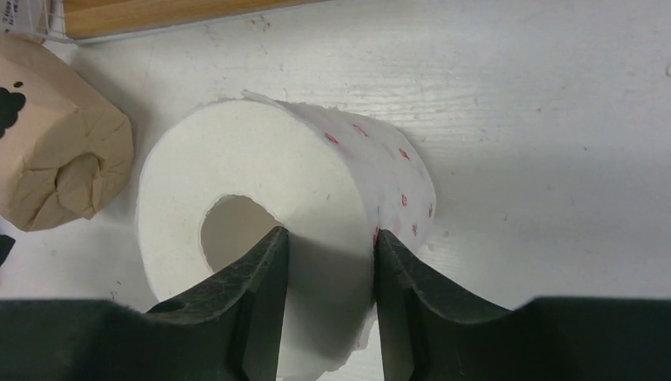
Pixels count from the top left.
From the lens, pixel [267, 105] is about 0.132 m away.
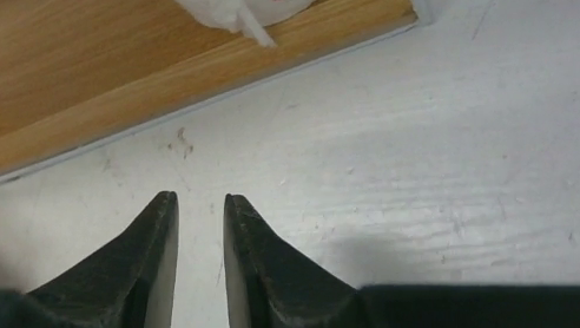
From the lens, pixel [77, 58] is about 0.273 m away.
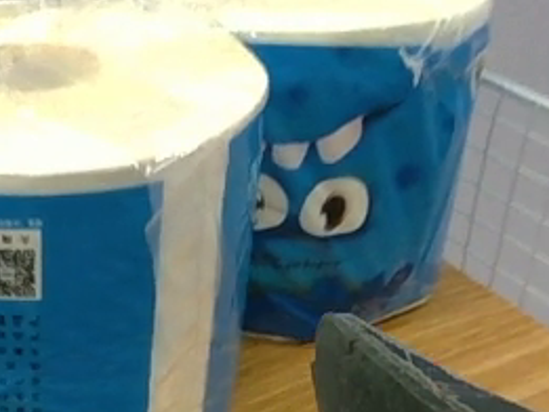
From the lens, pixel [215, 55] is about 0.215 m away.
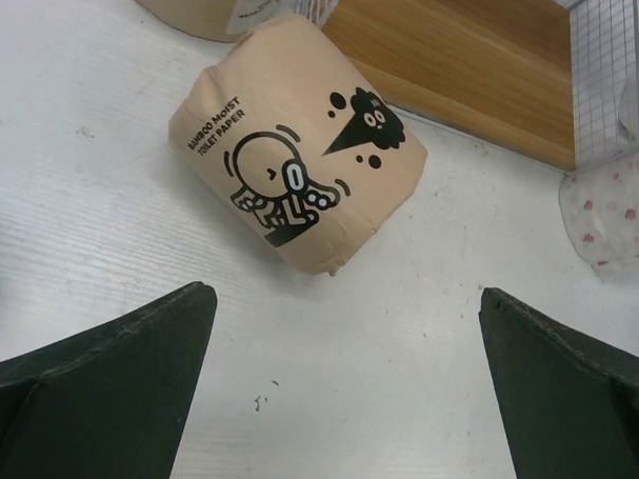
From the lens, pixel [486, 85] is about 0.400 m away.
